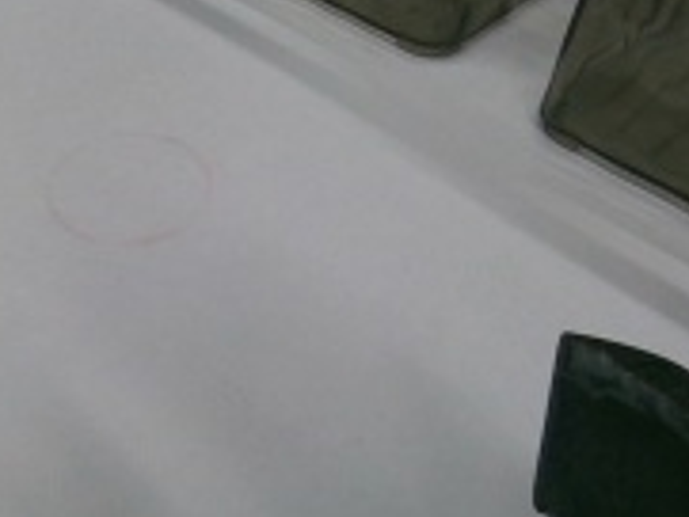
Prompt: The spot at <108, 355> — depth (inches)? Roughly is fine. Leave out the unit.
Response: 6

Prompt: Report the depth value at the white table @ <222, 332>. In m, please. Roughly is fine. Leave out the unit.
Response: 0.17

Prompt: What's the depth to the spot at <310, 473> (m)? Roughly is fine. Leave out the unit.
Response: 0.15

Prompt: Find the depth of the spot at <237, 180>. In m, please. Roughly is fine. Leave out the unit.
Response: 0.20

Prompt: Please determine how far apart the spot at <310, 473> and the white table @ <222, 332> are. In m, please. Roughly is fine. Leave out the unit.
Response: 0.04

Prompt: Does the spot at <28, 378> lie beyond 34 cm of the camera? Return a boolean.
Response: False

